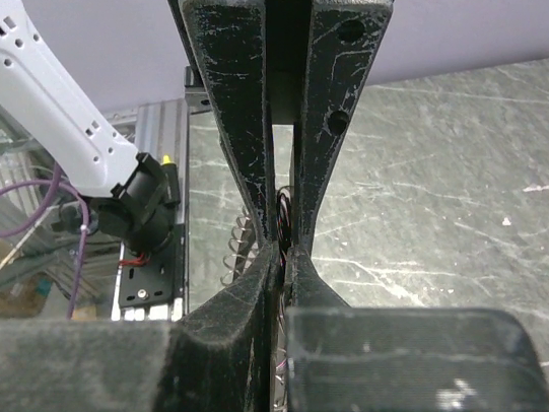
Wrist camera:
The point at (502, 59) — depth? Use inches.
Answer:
29.2 inches from the camera.
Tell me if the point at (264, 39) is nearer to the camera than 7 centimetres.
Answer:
No.
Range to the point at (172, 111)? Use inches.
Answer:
It's 28.7 inches away.
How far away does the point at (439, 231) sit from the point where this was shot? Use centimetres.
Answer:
52.5 centimetres, roughly.
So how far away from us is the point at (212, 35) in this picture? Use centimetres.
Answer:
It's about 10.8 centimetres away.
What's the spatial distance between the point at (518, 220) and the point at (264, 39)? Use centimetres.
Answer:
~53.3 centimetres
